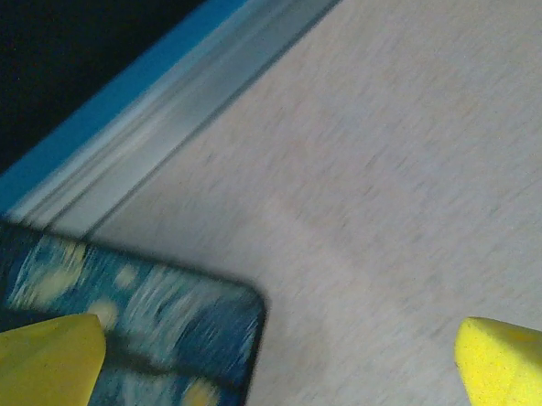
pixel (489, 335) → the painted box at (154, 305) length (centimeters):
15.2
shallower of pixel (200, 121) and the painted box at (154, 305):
painted box at (154, 305)
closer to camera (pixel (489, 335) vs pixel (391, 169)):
pixel (489, 335)
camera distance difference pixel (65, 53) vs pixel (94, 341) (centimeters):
18.0
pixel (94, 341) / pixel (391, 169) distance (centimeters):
25.5
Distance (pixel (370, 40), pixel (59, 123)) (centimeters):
29.1
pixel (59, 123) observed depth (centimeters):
31.2
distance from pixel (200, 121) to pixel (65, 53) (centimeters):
11.2
